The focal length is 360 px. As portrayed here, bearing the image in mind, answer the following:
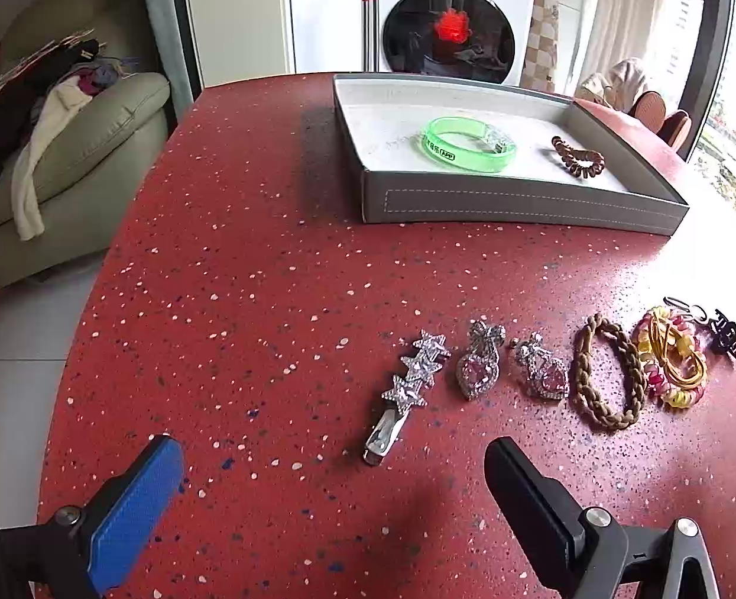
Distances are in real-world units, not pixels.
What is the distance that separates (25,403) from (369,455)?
1071 millimetres

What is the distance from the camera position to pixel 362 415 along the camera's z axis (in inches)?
5.42

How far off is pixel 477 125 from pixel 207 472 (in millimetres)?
320

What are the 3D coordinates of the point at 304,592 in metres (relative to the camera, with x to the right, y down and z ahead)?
(-0.019, 0.099, 0.093)

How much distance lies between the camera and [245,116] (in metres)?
0.33

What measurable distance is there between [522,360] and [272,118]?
317mm

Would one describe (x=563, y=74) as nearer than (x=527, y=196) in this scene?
No

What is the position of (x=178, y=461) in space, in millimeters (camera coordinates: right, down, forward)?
(-61, 52, 98)

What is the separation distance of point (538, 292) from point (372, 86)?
269mm

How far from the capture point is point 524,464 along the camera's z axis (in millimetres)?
87

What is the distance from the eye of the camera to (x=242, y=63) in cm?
83.9

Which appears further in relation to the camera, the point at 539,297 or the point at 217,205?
the point at 217,205

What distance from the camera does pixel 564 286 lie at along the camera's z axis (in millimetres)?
189

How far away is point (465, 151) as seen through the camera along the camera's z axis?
24.7 centimetres

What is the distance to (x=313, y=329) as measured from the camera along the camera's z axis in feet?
0.54

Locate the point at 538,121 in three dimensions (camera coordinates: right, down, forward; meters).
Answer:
(0.204, -0.212, 0.360)

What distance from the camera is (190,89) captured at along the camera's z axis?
0.87 m

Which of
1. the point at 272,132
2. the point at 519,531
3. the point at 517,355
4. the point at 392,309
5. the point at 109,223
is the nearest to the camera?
the point at 519,531

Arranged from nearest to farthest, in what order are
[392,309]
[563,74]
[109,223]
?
[392,309] < [109,223] < [563,74]

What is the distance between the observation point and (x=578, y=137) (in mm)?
349

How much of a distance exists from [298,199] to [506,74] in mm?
1367

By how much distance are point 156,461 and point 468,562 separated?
0.359 ft

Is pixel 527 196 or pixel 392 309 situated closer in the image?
pixel 392 309
